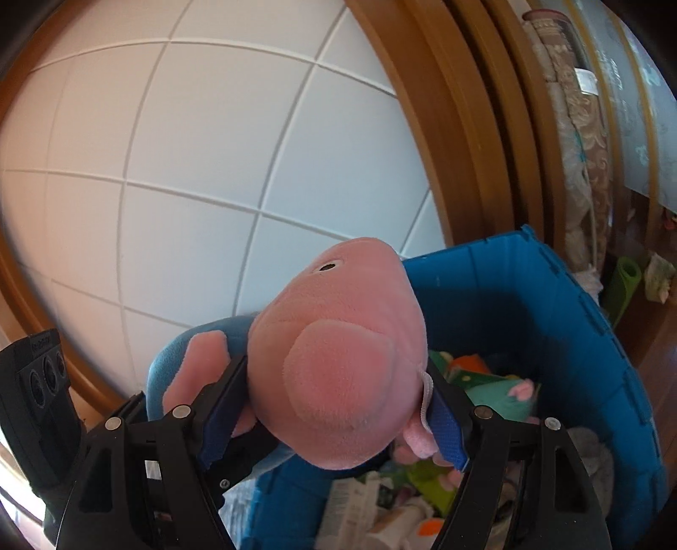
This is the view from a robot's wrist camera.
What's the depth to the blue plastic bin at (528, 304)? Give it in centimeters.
approximately 35.8 cm
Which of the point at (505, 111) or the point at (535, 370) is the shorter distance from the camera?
the point at (535, 370)
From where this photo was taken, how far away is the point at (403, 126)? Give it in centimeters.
approximately 56.4 cm
